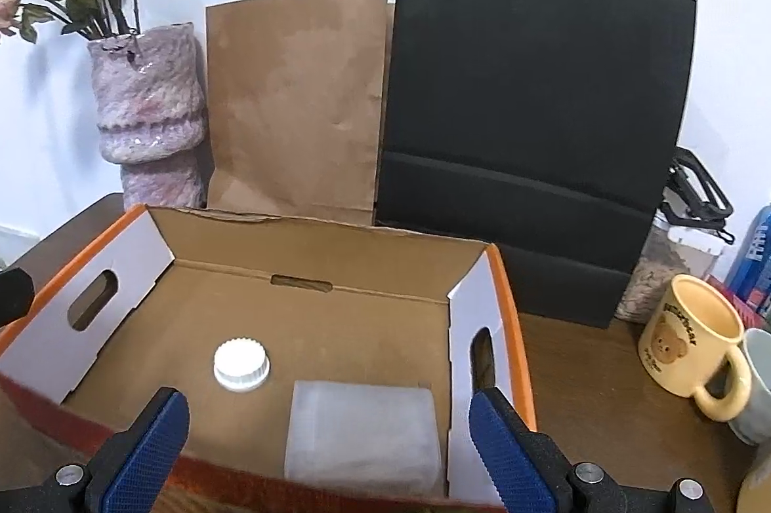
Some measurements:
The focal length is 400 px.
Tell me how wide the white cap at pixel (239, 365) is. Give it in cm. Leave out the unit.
3.9

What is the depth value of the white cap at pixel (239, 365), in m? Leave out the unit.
0.271

